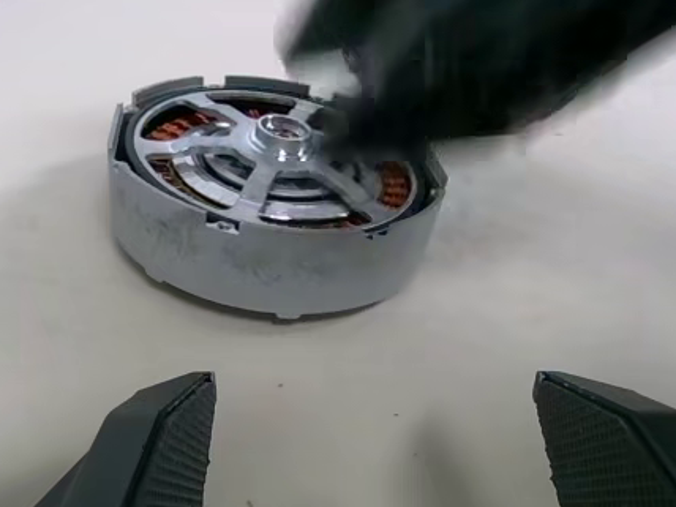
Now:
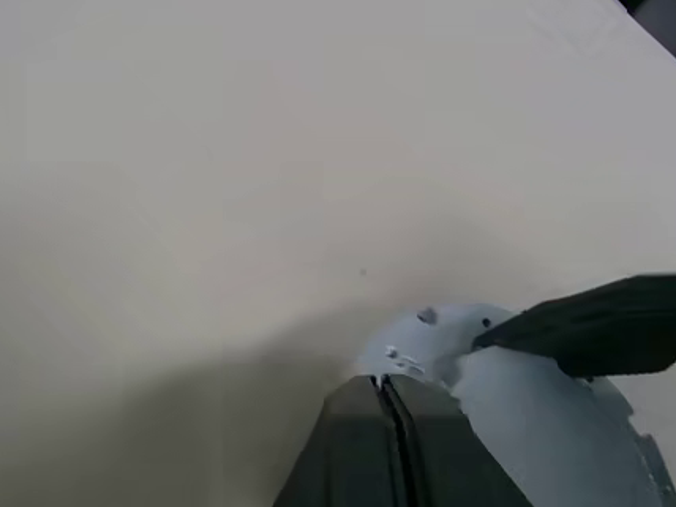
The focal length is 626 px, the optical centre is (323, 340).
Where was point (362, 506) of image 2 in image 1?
on the gripper
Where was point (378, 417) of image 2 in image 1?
on the gripper
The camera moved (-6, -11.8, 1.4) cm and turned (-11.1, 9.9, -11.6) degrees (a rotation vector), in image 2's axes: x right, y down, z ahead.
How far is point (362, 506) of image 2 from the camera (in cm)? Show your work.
Same point in image 1: it moves with the camera, so can't triangulate
Estimated depth ≈ 6.3 cm
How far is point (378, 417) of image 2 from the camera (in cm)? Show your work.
Same point in image 1: it moves with the camera, so can't triangulate
Estimated depth ≈ 7.6 cm
